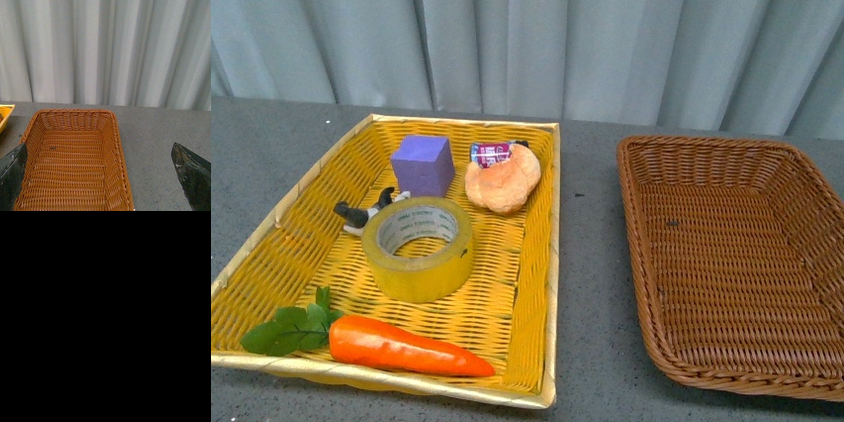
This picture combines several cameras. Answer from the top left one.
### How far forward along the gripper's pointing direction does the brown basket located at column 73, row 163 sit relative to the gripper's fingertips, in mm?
Around 228 millimeters.

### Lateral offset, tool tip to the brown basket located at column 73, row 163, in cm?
2.9 centimeters to the left.

